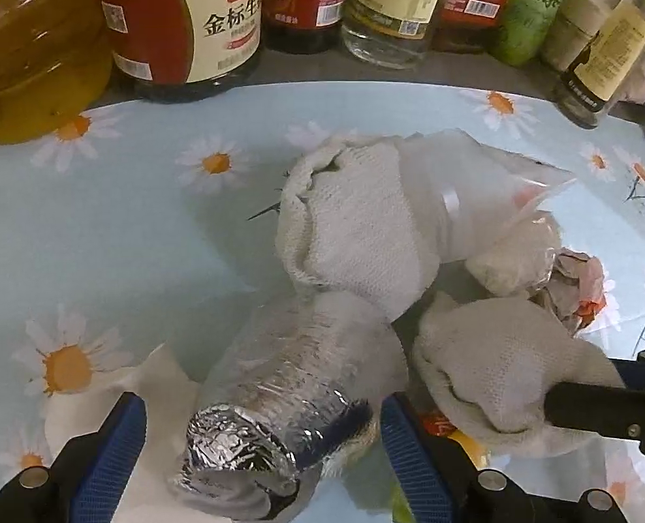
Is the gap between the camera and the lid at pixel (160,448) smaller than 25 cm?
yes
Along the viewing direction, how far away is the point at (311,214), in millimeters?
about 149 mm
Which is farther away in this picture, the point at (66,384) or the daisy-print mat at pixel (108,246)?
the daisy-print mat at pixel (108,246)
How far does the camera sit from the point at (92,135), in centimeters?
about 21.0 cm
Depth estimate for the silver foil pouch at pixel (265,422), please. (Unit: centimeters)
about 9.1 cm
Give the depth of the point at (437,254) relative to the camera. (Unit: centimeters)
about 16.9 cm
